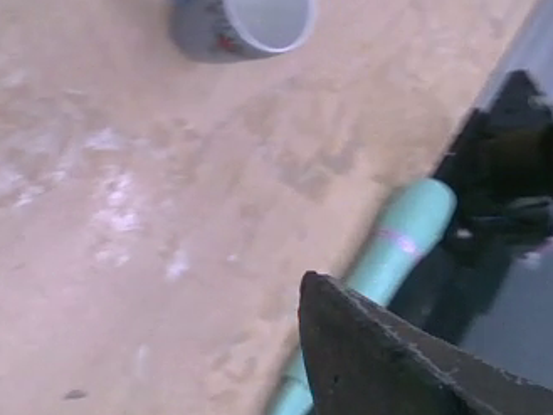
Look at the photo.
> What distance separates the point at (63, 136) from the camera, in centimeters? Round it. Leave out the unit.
45
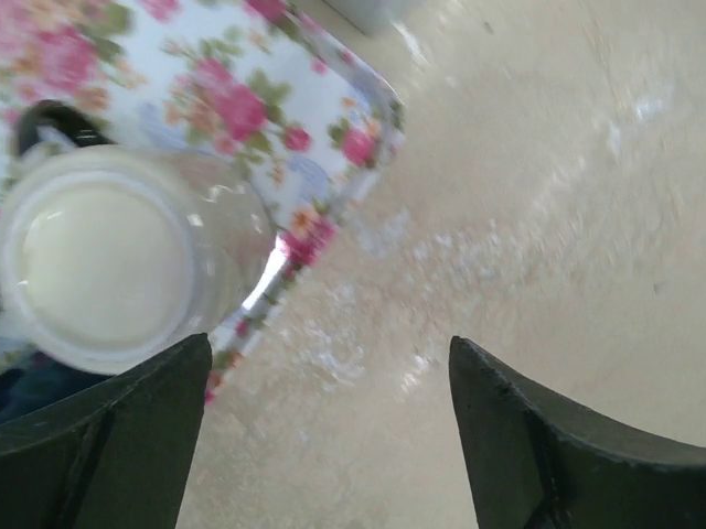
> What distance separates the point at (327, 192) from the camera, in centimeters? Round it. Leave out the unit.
25
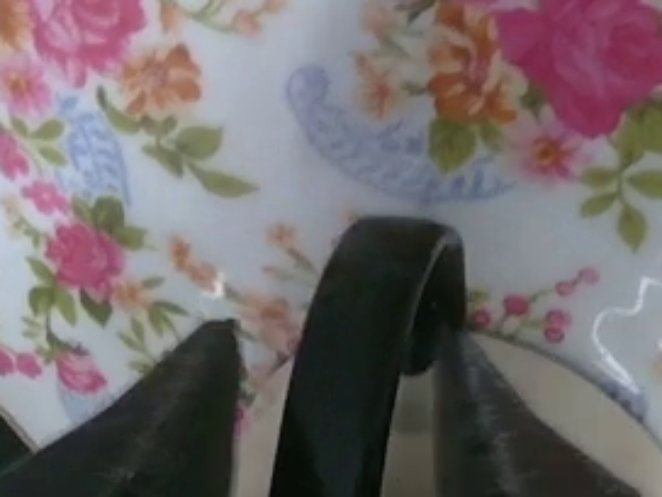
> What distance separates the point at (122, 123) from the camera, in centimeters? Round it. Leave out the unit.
19
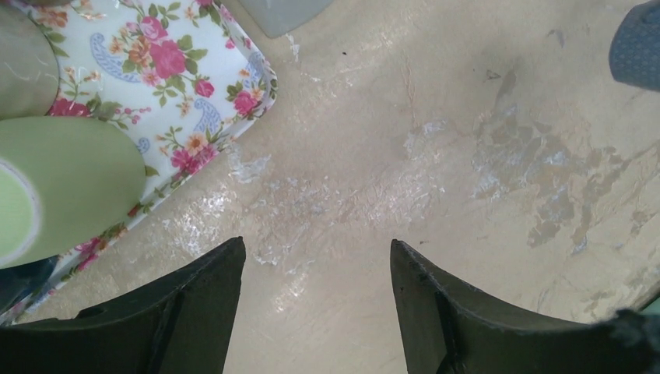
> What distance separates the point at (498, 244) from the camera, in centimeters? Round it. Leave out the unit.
33
